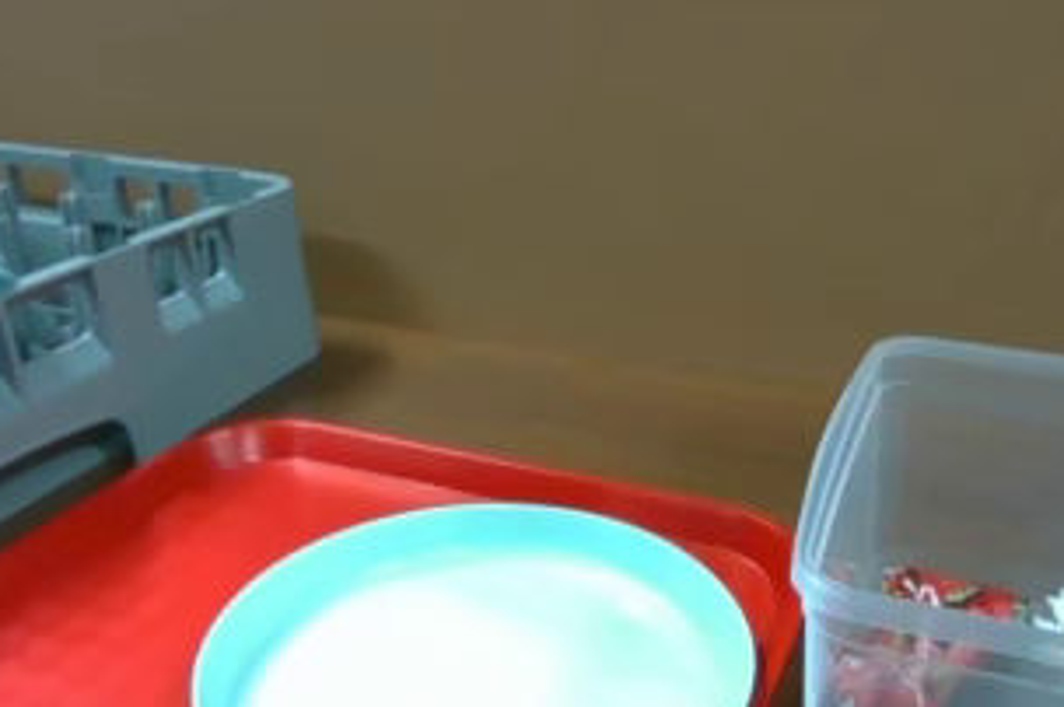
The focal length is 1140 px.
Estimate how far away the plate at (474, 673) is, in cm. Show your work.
Physical size ≈ 18.1 cm
Opposite edges: (194, 689), (750, 689)
Size in pixels = 750 − 194 = 556 px
Distance from the camera = focal length × physical size / size in pixels = 1140 × 18.1 / 556 = 37.1 cm
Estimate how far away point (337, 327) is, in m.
0.701
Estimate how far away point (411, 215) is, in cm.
67.4
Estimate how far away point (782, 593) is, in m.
0.442
